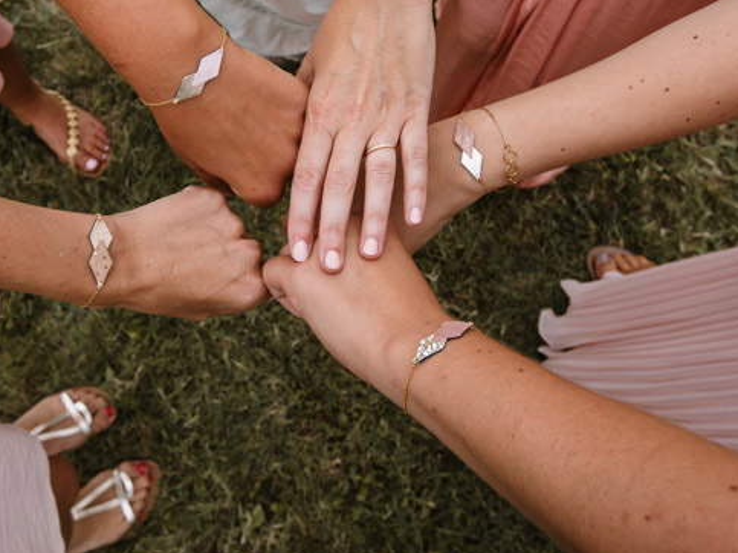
Question: At what distance from the camera does the gold bracelet seen at column 100, row 255 appear? I need it in mm. Number only.
Answer: 611

Question: At what distance from the camera does the gold beaded sandal seen at column 77, row 139 appear? I need it in mm. Number only.
Answer: 952

Question: At what distance from the camera does the point at column 725, row 390 appear? I need it in mm. Number only.
Answer: 605

Question: At what distance from the camera does the point at column 35, row 271 appear? I need it in mm. Number only.
Answer: 585

Question: At what distance from the camera does the point at column 596, row 187 appear? I need it in mm. Number only.
Answer: 978

Question: At what distance from the camera does the point at column 324, row 122 appear? I need it in mm. Number only.
Answer: 634

Question: How far is the gold bracelet seen at column 100, row 255 located from the gold beaded sandal seen at column 77, row 139? I need it in mm. Number only.
Answer: 376

